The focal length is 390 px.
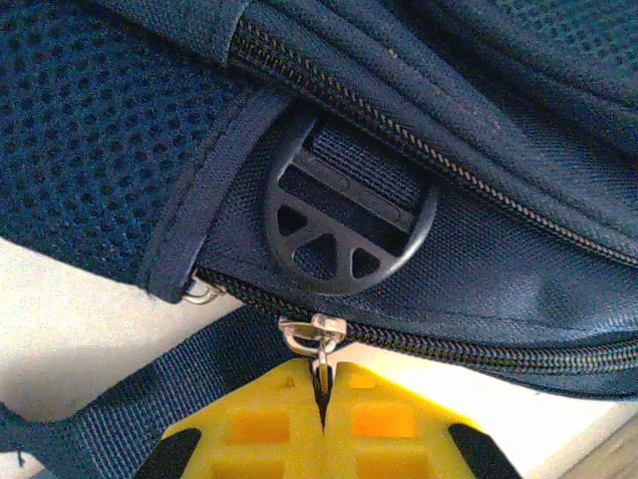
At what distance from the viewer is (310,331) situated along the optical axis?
8.7cm

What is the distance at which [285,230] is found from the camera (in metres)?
0.083

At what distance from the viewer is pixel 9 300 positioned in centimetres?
10.6

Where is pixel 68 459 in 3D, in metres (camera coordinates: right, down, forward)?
(-0.063, 0.056, 0.098)

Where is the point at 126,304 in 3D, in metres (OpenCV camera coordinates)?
(-0.055, 0.019, 0.110)

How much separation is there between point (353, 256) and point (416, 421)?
34mm

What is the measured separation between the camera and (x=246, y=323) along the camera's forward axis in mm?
107

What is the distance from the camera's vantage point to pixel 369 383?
0.260 ft

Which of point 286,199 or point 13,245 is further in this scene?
point 13,245

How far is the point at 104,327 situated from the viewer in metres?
0.109

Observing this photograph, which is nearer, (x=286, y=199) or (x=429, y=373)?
(x=286, y=199)

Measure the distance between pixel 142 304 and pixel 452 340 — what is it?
0.273ft

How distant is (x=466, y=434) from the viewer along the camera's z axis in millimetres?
61

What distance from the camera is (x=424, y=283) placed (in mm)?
89

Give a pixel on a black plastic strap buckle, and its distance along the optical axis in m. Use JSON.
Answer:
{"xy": [349, 215], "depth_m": 0.085}

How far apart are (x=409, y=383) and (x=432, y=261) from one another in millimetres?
50

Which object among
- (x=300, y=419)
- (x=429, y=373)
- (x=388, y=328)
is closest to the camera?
(x=300, y=419)

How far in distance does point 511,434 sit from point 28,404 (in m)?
0.144
